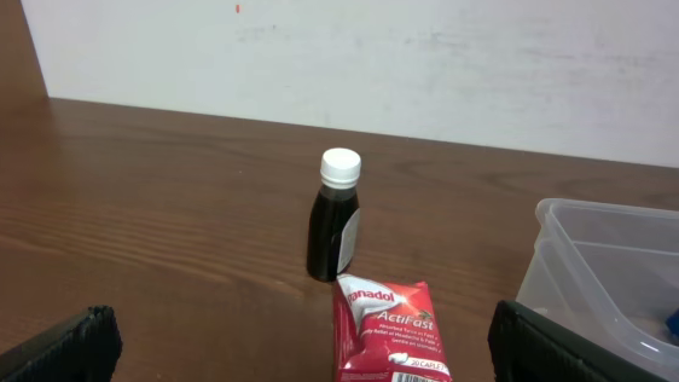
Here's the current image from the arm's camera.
Could you work out how far sideways the hand needs to shift to line up with the container at (599, 285)?
a: 6.6 inches right b: 6.6 inches left
a: 6.6 inches right
How far are the fingers' ends from the white printed label at (349, 230)?
a: 19.4 inches b: 2.0 inches c: 9.1 inches d: 4.2 inches
c: 9.1 inches
If I wanted my jaws lined up with the white cap at (342, 161), how far would I slide sideways?
a: 1.4 inches left b: 1.4 inches right
b: 1.4 inches right
